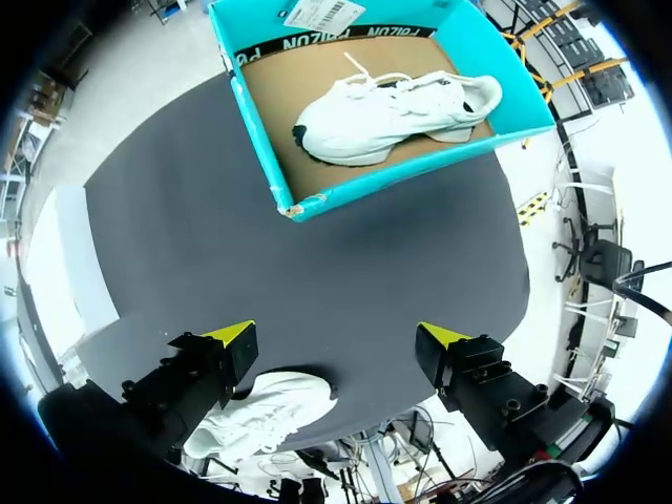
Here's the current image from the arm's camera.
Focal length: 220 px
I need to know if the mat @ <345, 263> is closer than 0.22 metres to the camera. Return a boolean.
false
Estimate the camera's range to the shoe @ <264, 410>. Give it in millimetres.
233 millimetres
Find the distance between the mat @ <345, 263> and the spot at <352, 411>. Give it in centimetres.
27.9 centimetres
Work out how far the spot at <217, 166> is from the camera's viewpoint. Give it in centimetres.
26.5 centimetres
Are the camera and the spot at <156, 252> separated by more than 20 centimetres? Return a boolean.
true
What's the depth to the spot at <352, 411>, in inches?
12.8 inches
